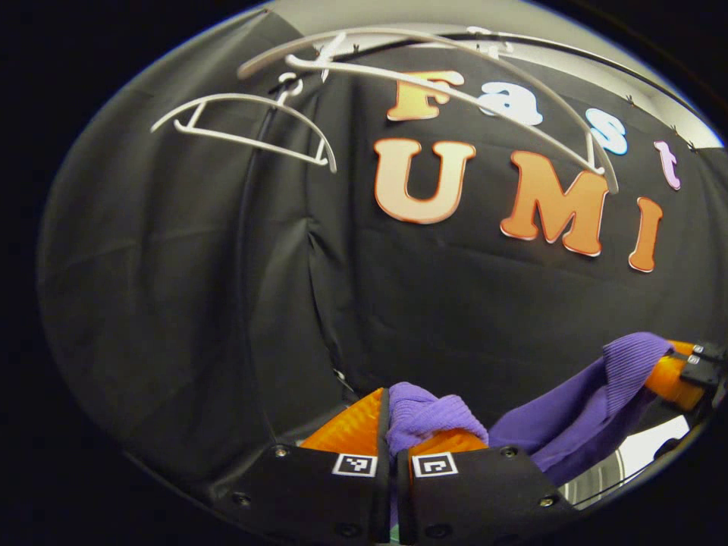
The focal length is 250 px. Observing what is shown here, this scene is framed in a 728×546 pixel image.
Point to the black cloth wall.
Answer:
[176, 289]

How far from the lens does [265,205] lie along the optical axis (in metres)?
0.68

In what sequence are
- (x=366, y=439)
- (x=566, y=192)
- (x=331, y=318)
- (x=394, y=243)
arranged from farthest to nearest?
(x=331, y=318) > (x=394, y=243) > (x=566, y=192) > (x=366, y=439)

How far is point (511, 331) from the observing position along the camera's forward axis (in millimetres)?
556

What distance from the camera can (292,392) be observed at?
74.4 cm

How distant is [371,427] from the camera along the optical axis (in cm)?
8.7

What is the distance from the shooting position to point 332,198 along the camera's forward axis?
0.80 metres

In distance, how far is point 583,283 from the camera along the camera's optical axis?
44.0 cm

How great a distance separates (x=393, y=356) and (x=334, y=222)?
54.8cm

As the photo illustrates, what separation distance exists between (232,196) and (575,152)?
0.95 meters

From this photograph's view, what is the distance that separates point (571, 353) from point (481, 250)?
0.45m

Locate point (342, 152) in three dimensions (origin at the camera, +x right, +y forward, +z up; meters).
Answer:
(-0.087, 0.745, 0.471)

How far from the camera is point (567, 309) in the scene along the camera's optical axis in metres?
0.47

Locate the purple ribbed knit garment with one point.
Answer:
(578, 401)

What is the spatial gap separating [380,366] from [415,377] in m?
0.13

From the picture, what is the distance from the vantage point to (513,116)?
1.446 feet

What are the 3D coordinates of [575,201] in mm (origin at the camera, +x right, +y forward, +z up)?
(526, 414, 215)

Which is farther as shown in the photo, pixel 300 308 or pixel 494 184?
pixel 300 308

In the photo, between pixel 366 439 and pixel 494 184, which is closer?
pixel 366 439
